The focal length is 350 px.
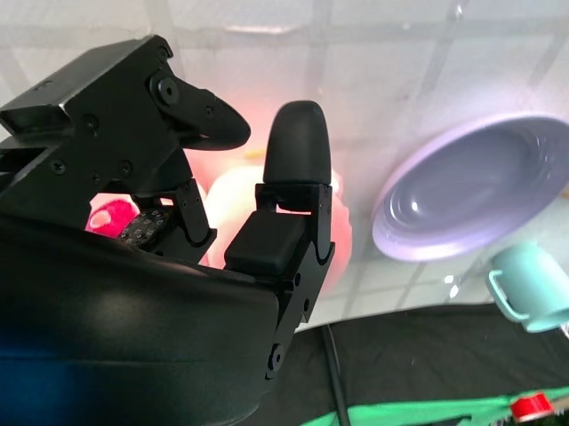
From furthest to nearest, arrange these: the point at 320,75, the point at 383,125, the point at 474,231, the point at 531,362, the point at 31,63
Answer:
the point at 531,362, the point at 474,231, the point at 383,125, the point at 320,75, the point at 31,63

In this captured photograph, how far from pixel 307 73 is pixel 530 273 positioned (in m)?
0.396

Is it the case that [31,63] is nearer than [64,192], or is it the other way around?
[64,192]

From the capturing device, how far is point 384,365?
2.795ft

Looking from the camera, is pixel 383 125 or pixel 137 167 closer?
pixel 137 167

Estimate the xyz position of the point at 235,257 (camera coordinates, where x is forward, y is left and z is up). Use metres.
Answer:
(0.108, 0.016, -0.013)

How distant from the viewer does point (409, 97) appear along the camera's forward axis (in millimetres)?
263

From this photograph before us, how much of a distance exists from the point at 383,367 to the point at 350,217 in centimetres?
62.8

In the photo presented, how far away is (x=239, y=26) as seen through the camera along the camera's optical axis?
0.202m

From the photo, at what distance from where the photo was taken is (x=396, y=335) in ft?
2.938

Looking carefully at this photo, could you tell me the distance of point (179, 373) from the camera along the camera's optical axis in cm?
6.7

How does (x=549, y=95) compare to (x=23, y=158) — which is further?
(x=549, y=95)

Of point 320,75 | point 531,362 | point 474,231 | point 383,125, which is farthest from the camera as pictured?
point 531,362

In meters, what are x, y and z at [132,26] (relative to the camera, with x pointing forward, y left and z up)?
(0.190, 0.085, 0.104)

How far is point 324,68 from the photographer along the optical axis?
0.233m

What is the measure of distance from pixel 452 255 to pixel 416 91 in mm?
219

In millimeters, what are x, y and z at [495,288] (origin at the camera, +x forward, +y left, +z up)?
(452, -271, -96)

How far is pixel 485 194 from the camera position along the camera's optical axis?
37.1cm

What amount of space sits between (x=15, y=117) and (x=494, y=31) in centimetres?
27.6

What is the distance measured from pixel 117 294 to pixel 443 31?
0.831 ft

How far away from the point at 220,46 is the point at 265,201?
0.403 feet

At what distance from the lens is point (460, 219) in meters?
0.394

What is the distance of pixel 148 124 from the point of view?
81mm
